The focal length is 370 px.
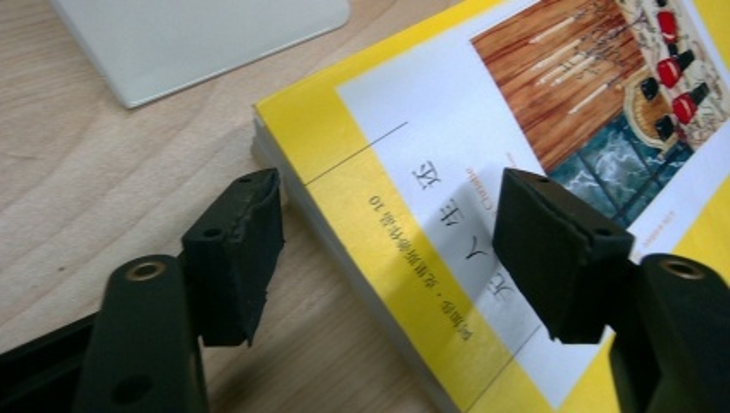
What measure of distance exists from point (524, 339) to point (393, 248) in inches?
1.80

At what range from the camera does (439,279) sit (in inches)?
3.87

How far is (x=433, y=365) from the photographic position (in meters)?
0.093

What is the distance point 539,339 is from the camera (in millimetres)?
100

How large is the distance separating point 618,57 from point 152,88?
161 millimetres

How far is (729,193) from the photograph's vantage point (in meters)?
0.145

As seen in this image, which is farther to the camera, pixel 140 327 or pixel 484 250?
pixel 484 250

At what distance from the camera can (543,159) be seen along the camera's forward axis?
118 mm

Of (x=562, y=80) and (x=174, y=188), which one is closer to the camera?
(x=174, y=188)

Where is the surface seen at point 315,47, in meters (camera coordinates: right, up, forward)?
(-0.017, 0.056, 0.131)

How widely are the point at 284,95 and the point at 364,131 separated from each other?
2.2 centimetres

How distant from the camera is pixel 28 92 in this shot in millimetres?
100

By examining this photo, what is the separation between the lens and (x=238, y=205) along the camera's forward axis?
0.077m

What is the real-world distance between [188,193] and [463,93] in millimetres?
85

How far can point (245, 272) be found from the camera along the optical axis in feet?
0.237

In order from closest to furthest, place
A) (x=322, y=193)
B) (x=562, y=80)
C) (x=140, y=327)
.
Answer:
1. (x=140, y=327)
2. (x=322, y=193)
3. (x=562, y=80)

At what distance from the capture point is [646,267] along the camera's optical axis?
0.212ft

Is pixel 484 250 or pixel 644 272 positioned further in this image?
pixel 484 250

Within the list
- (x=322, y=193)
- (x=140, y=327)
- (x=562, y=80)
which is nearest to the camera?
(x=140, y=327)

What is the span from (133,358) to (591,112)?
145 millimetres

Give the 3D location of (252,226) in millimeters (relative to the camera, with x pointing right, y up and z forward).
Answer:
(-22, -4, 76)

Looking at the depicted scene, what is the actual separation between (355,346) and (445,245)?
1.51 inches

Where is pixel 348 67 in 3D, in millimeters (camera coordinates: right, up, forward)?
(-4, 37, 100)
